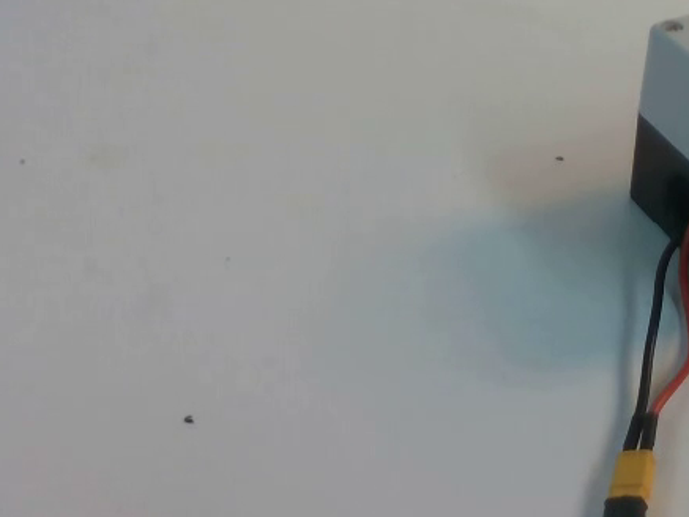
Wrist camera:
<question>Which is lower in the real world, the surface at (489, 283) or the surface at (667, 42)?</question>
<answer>surface at (489, 283)</answer>
